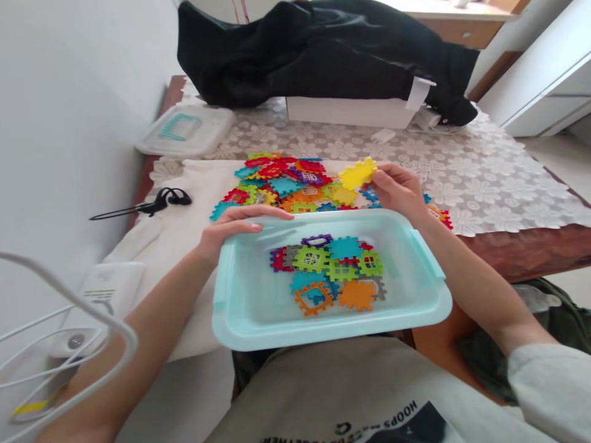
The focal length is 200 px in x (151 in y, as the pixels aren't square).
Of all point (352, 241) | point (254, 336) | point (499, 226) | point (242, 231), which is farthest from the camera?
point (499, 226)

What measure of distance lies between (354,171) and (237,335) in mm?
260

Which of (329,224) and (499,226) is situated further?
(499,226)

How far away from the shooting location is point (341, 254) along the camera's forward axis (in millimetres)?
304

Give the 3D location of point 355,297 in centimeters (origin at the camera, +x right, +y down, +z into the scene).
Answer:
(8.9, 14.8, 28.1)

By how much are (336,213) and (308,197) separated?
5.21 inches

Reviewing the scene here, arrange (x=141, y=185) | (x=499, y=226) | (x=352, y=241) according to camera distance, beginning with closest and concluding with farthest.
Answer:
(x=352, y=241) < (x=499, y=226) < (x=141, y=185)

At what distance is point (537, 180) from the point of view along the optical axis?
42.8 centimetres

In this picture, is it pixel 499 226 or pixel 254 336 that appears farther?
pixel 499 226

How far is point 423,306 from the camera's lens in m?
0.20

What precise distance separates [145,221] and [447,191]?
63.6 centimetres

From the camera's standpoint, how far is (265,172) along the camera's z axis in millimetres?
394

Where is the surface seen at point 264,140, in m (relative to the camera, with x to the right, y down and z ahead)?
(-0.077, -0.275, 0.507)

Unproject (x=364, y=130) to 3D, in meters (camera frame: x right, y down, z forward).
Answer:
(0.199, -0.347, 0.529)

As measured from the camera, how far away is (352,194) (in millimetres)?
406

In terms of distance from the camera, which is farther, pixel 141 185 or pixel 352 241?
pixel 141 185

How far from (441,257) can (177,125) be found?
0.70 metres

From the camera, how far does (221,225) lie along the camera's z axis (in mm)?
240

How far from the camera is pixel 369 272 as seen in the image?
0.30 metres

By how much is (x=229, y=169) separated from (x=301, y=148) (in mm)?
194

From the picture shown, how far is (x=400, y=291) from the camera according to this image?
0.883 ft

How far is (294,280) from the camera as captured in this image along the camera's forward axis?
1.025 feet

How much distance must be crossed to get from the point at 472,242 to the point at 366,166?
0.33 m
